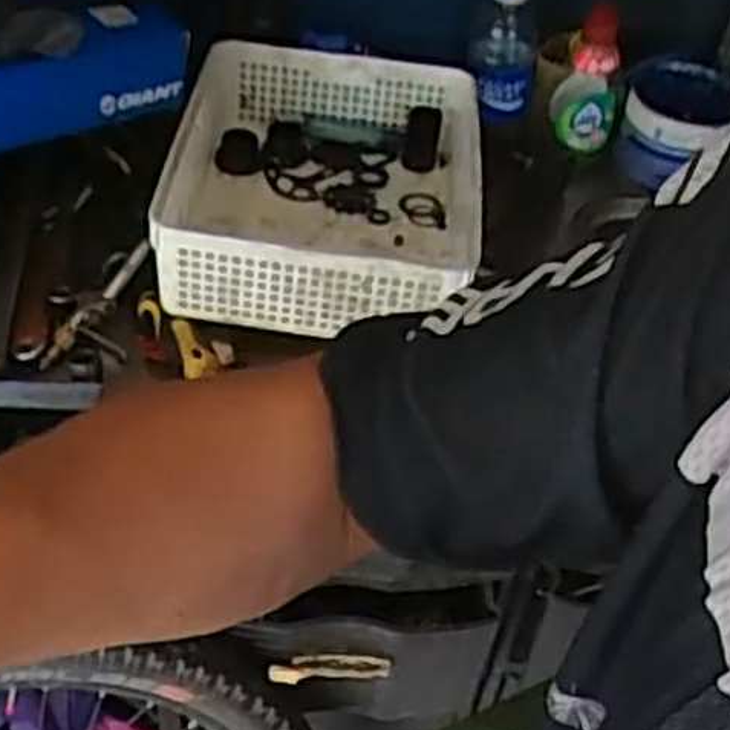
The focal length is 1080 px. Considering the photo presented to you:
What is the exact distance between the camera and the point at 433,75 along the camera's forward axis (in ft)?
3.388

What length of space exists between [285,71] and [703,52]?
1.386 ft

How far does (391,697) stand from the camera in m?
1.112

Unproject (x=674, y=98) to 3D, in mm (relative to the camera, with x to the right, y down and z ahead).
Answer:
(290, -248, 1060)

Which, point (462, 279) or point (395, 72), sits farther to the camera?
point (395, 72)

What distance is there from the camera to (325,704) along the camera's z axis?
110.0cm

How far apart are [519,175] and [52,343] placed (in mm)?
474

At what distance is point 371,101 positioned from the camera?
106.0cm

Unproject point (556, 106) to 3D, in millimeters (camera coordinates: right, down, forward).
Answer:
(178, -239, 1047)

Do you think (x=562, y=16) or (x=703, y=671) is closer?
(x=703, y=671)

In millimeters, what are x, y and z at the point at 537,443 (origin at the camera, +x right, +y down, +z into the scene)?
(51, 23, 319)

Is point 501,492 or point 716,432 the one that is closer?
point 716,432

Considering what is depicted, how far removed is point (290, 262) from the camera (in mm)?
793

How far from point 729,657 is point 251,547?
0.148 meters

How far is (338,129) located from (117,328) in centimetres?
34.1

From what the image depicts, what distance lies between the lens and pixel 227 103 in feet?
3.364

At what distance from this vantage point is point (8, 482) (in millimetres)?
278

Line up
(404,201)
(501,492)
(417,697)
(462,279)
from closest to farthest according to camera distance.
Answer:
1. (501,492)
2. (462,279)
3. (404,201)
4. (417,697)

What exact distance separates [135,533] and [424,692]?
34.76 inches

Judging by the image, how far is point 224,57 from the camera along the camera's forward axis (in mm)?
1007

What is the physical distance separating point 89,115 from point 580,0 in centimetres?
45.5

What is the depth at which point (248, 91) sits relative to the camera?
3.404 ft

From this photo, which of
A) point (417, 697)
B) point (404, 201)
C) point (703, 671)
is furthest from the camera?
point (417, 697)
